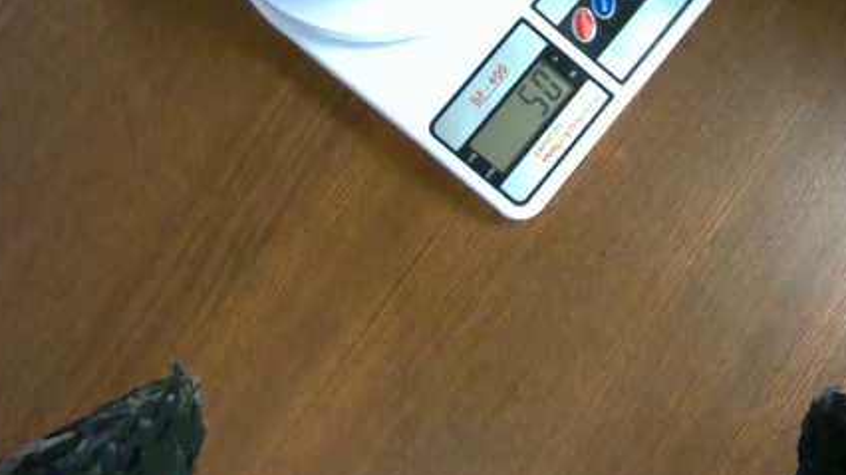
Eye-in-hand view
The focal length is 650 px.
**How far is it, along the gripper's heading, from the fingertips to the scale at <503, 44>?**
22.1 cm.

